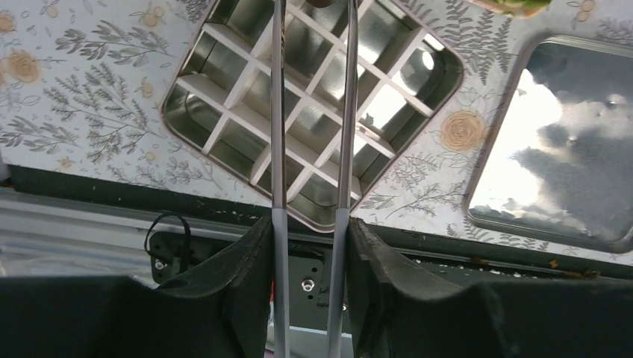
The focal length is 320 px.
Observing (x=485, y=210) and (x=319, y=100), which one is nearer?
(x=319, y=100)

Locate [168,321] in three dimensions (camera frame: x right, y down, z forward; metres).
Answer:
(-0.021, 0.020, 0.045)

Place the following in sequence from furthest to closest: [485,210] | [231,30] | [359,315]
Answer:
1. [485,210]
2. [231,30]
3. [359,315]

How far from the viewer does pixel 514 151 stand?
0.308m

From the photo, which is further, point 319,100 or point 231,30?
point 231,30

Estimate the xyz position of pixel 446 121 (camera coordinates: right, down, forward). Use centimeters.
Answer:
(12.2, -5.7, 30.2)

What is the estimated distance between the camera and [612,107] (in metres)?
0.288

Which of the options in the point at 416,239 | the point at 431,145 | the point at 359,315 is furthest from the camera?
the point at 416,239

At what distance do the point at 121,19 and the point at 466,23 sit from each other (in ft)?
0.994

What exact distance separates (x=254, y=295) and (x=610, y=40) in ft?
1.167

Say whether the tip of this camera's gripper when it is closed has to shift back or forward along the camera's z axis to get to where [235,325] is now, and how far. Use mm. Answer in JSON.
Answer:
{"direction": "back", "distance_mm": 81}

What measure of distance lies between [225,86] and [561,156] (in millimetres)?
329

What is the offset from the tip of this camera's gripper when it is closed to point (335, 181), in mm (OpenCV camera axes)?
(17, -19, 125)

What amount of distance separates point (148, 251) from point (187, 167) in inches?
4.76

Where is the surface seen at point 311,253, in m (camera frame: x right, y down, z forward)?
(-0.007, 0.081, 0.365)

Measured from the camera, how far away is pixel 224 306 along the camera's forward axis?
0.201 feet

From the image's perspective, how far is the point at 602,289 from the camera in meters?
0.033

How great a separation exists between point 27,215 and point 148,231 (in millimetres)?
145

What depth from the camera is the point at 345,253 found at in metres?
0.129

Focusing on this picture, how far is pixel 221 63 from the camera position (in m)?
0.292

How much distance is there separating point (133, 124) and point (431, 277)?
13.10 inches

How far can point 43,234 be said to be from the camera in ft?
1.229

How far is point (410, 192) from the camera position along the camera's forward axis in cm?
33.1

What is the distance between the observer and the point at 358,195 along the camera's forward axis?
281mm

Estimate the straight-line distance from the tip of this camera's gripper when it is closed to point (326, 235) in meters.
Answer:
0.224

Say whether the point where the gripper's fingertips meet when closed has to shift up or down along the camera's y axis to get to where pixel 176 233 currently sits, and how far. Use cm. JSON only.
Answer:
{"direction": "down", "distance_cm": 4.0}

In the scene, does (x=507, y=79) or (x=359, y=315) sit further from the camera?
(x=507, y=79)
